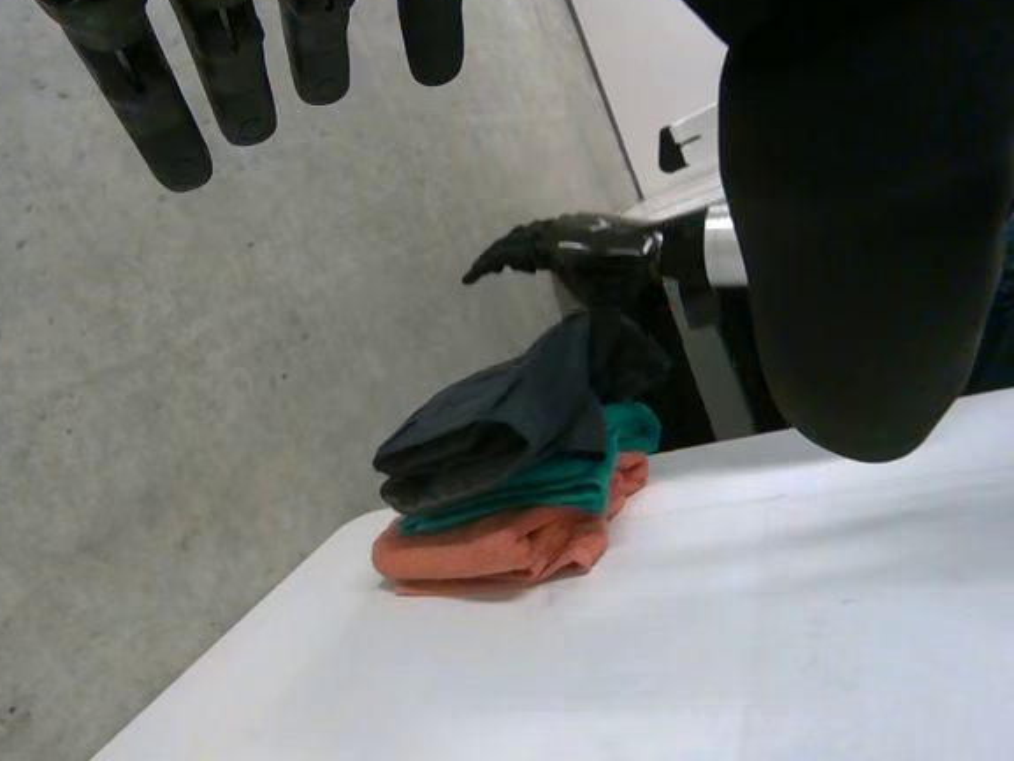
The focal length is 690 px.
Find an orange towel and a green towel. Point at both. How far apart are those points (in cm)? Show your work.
Orange towel: pixel (515, 549), depth: about 52.4 cm
Green towel: pixel (563, 480), depth: about 54.9 cm
Difference across the image: about 6.2 cm
Depth difference = 54.9 - 52.4 = 2.5 cm
Straight-line distance = sqrt(difference across the image^2 + depth difference^2) = sqrt(6.2^2 + 2.5^2) = 6.7 cm
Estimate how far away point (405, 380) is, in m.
1.11
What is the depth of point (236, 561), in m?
0.76
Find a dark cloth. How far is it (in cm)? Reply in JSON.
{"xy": [528, 408], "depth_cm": 53.0}
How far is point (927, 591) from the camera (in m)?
0.38
